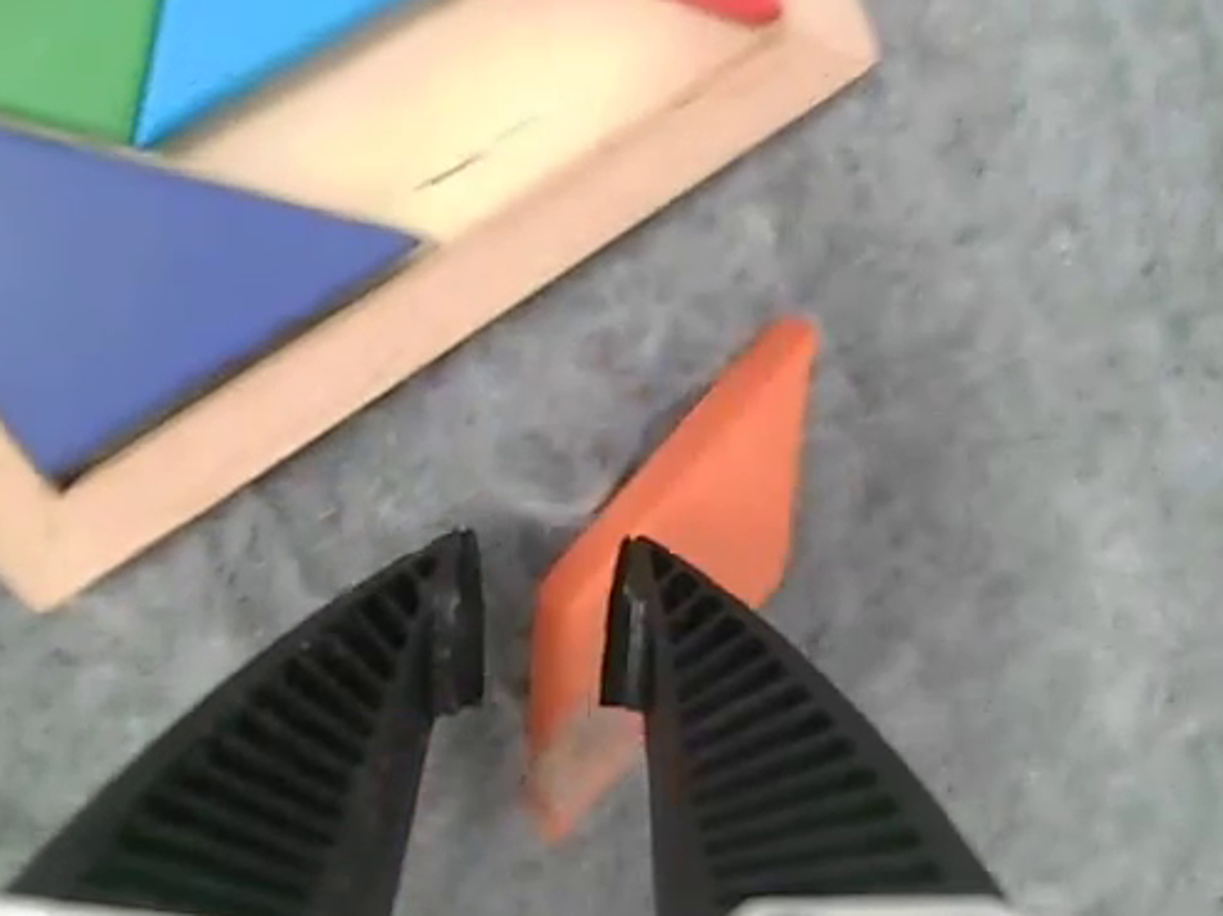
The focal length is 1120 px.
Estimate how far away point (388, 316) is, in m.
0.13
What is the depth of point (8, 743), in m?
0.13
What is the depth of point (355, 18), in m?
0.12
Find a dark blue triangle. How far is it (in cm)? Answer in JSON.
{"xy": [95, 284], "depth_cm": 12.1}
